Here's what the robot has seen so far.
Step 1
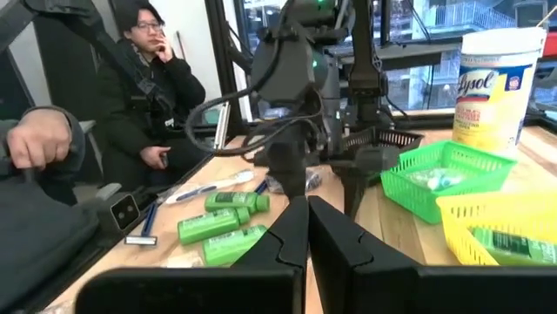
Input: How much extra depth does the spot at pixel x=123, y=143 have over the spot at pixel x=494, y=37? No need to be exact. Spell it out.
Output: nine hundred sixty millimetres
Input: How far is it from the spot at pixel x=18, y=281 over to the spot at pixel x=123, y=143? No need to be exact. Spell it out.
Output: one thousand forty-seven millimetres
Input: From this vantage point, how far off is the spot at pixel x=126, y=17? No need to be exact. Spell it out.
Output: one thousand five hundred one millimetres
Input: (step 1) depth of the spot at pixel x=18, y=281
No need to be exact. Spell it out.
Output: four hundred eighty-eight millimetres
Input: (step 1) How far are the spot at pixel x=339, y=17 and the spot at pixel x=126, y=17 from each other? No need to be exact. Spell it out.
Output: one thousand six hundred ten millimetres
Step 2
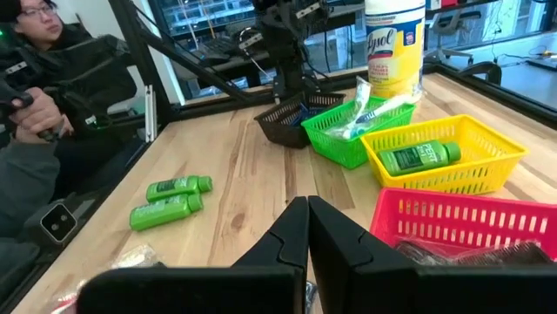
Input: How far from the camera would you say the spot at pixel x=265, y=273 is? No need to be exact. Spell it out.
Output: thirty-four millimetres
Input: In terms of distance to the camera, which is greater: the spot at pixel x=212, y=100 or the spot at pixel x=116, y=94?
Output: the spot at pixel x=116, y=94
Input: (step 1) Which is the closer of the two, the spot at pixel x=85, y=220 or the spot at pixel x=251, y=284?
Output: the spot at pixel x=251, y=284
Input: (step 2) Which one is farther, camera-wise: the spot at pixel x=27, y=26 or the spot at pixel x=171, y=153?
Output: the spot at pixel x=27, y=26
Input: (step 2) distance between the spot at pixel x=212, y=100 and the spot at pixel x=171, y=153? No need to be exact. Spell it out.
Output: two hundred fifty-eight millimetres
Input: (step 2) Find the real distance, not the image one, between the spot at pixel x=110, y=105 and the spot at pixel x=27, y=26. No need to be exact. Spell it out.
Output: four hundred fifty-two millimetres
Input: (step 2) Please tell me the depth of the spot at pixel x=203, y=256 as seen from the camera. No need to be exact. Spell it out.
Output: three hundred thirty-eight millimetres
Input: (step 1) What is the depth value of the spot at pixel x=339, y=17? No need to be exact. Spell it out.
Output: three hundred thirteen millimetres
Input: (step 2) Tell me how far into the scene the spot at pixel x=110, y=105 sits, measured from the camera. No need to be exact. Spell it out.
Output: one thousand four hundred forty-eight millimetres
